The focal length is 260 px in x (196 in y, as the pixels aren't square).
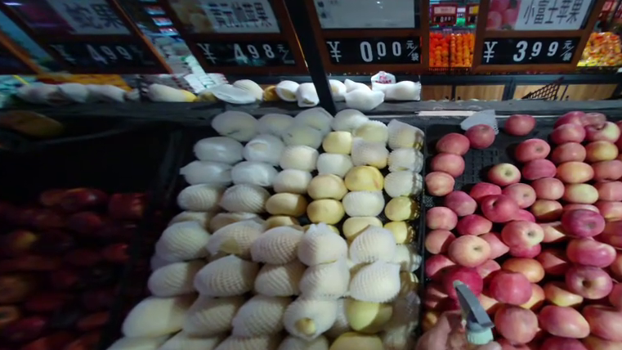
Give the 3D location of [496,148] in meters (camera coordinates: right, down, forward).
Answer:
(0.457, -0.105, 0.569)

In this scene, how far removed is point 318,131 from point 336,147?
0.100 meters

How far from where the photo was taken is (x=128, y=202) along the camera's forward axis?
31.87 inches

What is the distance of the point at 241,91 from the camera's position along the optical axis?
1.175 meters

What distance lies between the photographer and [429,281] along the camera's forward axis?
1.473ft

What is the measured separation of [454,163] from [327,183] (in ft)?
0.958

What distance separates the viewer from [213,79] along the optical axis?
678.8 cm

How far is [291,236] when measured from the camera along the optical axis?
52.8 cm

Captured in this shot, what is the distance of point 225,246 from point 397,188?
1.160 ft

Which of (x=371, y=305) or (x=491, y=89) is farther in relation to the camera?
(x=491, y=89)

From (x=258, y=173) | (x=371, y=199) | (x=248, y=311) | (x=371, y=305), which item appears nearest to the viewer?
(x=371, y=305)

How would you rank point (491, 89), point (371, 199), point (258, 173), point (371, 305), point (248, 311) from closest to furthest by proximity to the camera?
point (371, 305) → point (248, 311) → point (371, 199) → point (258, 173) → point (491, 89)

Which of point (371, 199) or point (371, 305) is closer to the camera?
point (371, 305)

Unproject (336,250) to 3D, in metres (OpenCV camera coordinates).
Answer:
(0.041, 0.186, 0.491)

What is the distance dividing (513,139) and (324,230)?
0.563 m

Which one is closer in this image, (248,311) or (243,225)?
(248,311)

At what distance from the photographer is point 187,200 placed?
27.66 inches

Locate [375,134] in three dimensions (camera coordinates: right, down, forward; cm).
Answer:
(14.9, -13.0, 63.2)

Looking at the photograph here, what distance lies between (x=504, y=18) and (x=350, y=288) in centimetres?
85.5

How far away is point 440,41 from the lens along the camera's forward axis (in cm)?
263.7

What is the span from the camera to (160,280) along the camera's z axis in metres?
0.587

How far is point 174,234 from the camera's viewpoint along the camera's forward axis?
24.32 inches

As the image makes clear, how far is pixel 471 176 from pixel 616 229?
336 mm
